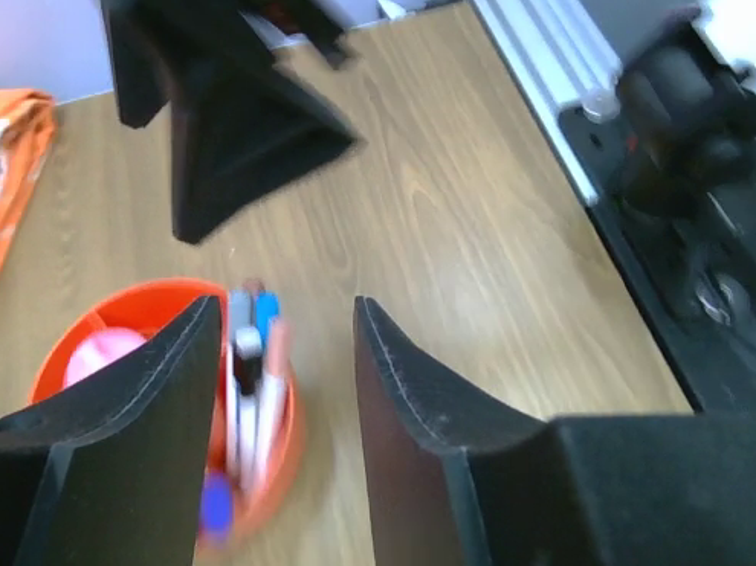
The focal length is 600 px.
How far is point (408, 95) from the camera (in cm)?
53.3
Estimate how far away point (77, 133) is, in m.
0.56
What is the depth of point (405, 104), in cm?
52.8
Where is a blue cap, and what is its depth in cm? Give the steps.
Position in the image: (219, 495)
Endpoints: (216, 473), (216, 537)
Size in pixels = 537 - 473 = 64 px
True size ≈ 2.8 cm
Distance = focal length · true size / size in pixels = 600 · 2.8 / 64 = 26.2 cm
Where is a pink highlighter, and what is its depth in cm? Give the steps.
Position in the image: (110, 344)
Endpoints: (66, 368), (131, 331)
Size in pixels = √((131 - 66)² + (368 - 331)²) = 75 px
True size ≈ 3.3 cm
Distance = focal length · true size / size in pixels = 600 · 3.3 / 75 = 26.4 cm
